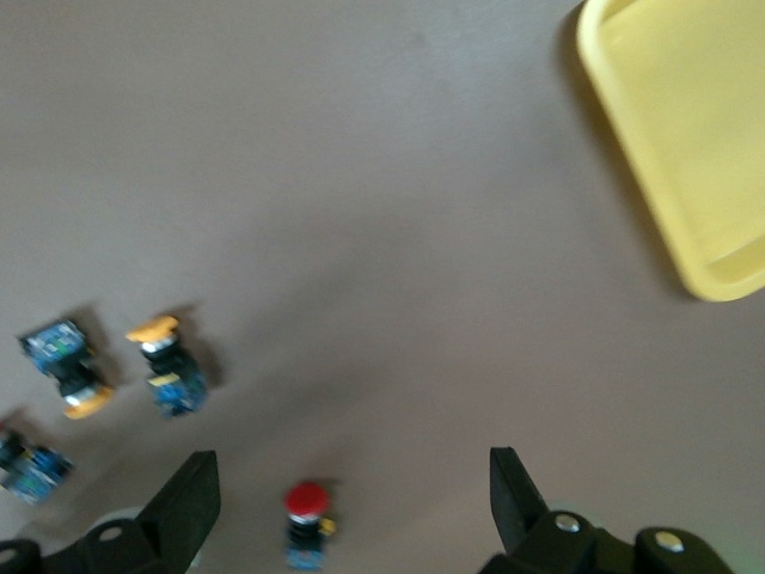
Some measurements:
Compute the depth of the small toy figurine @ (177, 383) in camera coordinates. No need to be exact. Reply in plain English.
From the lens, the small toy figurine @ (177, 383) is about 15 in away.
